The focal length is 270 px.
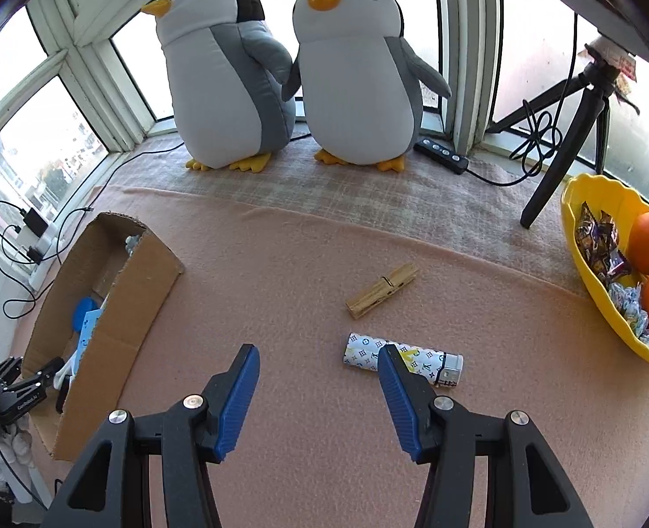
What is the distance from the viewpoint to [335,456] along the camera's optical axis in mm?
145

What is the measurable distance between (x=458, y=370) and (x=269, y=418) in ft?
0.443

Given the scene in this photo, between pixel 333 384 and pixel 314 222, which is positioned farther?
pixel 314 222

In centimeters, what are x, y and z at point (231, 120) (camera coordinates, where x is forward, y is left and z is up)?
(27.5, 10.8, 17.1)

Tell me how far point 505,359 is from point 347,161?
0.246 m

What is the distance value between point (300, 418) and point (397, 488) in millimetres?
84

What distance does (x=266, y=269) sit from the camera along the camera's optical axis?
23.5cm

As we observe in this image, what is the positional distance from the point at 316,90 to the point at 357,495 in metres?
0.340

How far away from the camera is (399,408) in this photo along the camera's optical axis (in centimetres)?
8.0

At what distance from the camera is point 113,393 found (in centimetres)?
17.6

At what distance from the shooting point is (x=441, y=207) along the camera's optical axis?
0.241 meters

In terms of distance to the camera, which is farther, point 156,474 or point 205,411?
point 156,474

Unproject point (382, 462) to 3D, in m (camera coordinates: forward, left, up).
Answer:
(0.138, -0.039, -0.128)

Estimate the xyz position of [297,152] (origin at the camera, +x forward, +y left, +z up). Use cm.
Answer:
(33.0, 3.5, 14.6)

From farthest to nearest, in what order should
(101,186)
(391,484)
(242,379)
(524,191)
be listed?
(101,186) → (524,191) → (391,484) → (242,379)

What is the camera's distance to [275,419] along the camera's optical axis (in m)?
0.165

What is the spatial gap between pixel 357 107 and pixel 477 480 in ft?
1.052

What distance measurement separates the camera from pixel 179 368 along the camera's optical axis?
197 mm

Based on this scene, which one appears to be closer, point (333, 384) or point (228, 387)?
point (228, 387)

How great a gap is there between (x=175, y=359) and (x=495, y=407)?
0.853ft

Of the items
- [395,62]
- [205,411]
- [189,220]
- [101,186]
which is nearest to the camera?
[205,411]

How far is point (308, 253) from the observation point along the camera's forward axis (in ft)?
0.775

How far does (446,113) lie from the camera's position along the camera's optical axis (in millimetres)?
264
